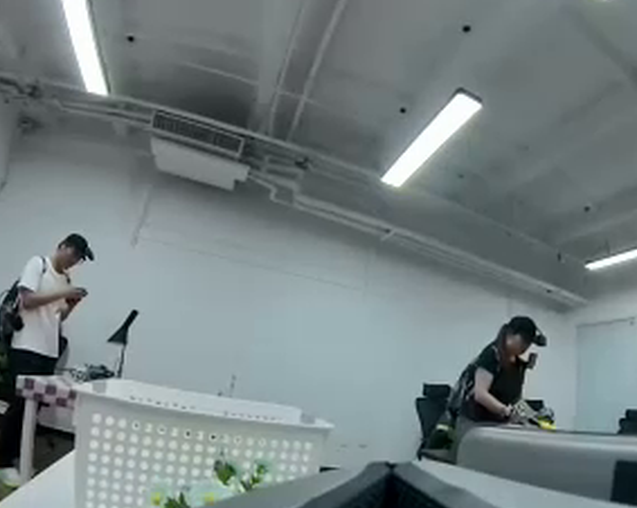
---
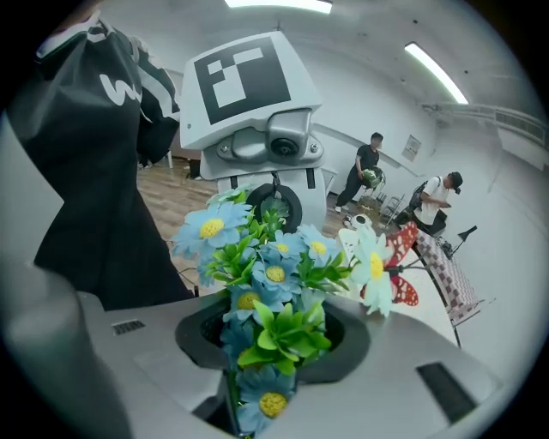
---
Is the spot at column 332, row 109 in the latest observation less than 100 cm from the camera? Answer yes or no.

No.

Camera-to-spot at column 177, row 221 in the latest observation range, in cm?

141 cm.

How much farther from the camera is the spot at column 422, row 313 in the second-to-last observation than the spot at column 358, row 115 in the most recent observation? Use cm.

217 cm.

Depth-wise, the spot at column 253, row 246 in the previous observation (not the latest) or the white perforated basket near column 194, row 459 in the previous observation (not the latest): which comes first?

The white perforated basket near column 194, row 459 in the previous observation (not the latest).

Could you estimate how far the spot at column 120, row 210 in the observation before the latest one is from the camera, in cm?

352 cm.

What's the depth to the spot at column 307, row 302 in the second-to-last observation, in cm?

375 cm.

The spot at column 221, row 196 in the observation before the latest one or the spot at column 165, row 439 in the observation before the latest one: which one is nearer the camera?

The spot at column 165, row 439 in the observation before the latest one.

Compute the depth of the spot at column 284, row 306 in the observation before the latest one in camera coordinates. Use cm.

369 cm.

